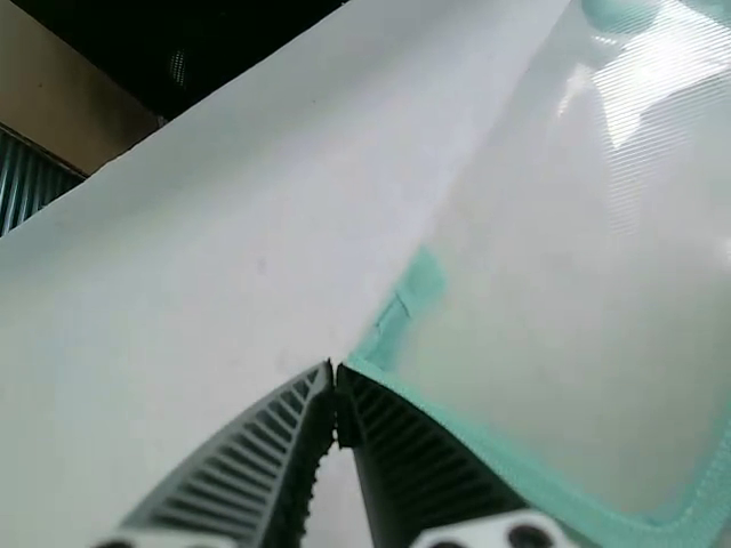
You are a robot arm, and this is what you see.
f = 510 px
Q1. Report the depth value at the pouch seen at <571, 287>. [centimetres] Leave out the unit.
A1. 20.0

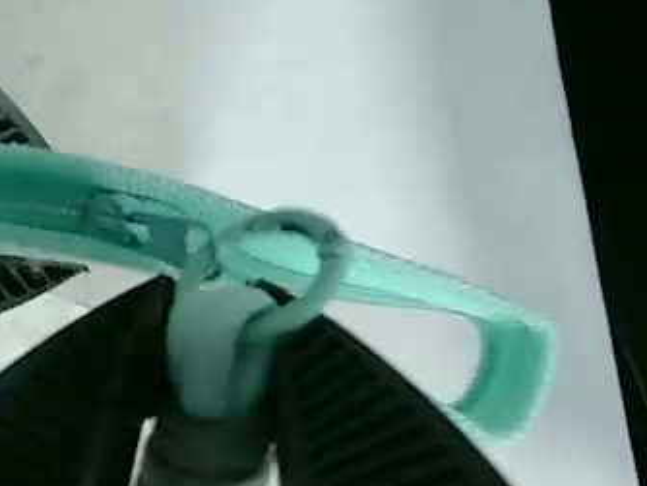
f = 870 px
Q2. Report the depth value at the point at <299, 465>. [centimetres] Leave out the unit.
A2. 9.9

